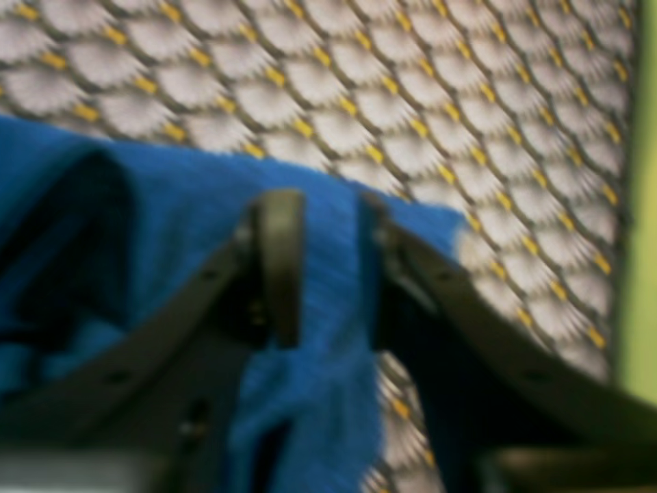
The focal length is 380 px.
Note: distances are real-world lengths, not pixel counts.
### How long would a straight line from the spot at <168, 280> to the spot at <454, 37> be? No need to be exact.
about 0.20 m

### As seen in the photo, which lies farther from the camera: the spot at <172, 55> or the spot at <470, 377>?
the spot at <172, 55>

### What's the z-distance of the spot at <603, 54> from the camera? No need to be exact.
about 0.23 m

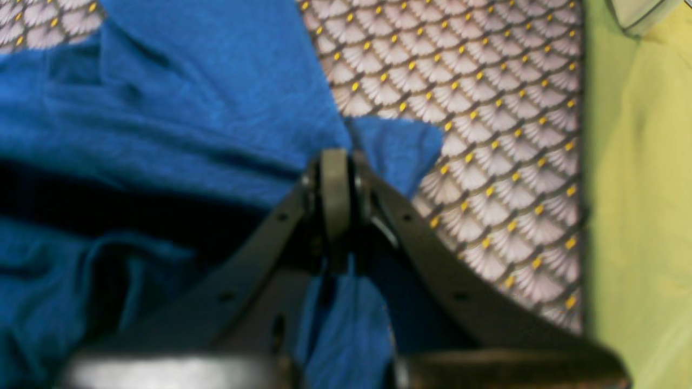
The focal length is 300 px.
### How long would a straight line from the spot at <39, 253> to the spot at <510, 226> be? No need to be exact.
about 0.27 m

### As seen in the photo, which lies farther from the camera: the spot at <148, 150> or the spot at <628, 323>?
the spot at <628, 323>

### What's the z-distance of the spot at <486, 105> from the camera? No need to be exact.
about 0.24 m

